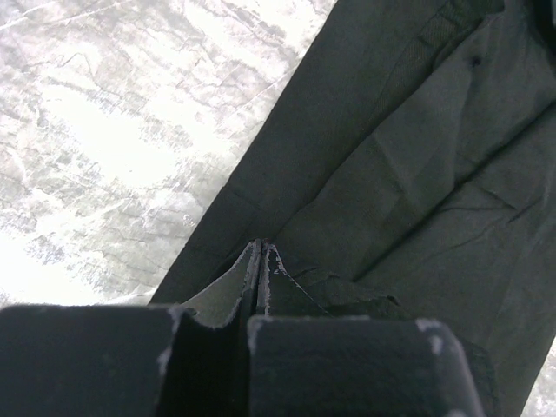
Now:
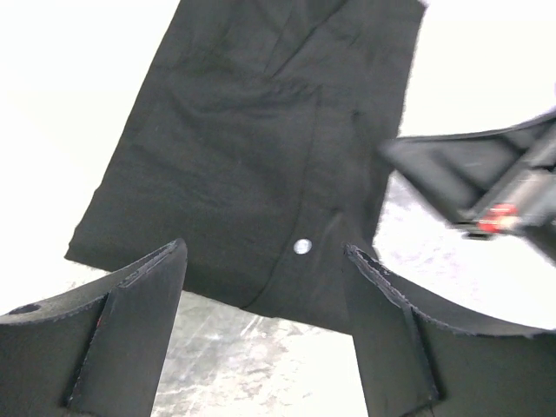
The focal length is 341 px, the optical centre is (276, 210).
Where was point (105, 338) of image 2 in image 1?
on the gripper
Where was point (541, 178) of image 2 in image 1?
out of view
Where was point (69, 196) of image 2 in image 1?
out of view
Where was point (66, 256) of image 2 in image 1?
out of view
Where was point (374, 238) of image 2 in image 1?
out of view
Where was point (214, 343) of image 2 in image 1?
out of view
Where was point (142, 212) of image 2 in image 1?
out of view
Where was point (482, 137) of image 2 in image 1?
moved
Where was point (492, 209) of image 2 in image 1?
out of view
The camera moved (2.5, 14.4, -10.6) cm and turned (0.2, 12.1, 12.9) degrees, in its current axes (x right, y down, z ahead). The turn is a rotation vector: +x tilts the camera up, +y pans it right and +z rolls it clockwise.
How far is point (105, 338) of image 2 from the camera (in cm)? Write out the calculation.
In image 1: it moves with the camera, so can't triangulate
Depth ≈ 8.1 cm
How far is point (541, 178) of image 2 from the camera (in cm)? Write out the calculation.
In image 1: out of view, so can't triangulate
Depth ≈ 20.7 cm
